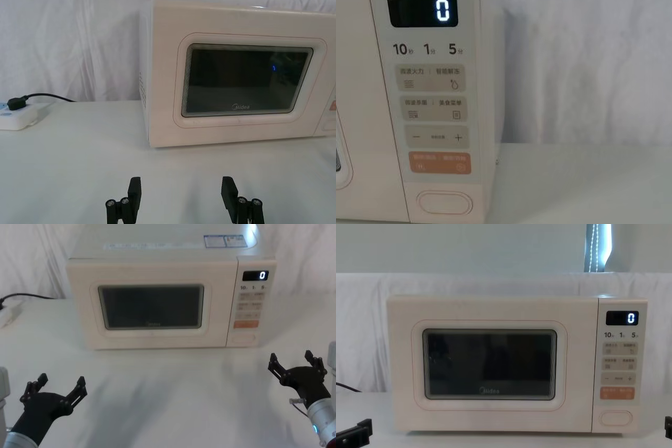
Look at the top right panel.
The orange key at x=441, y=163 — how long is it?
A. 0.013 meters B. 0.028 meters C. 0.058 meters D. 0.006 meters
C.
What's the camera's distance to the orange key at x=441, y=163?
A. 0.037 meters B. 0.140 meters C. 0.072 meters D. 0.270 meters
D.
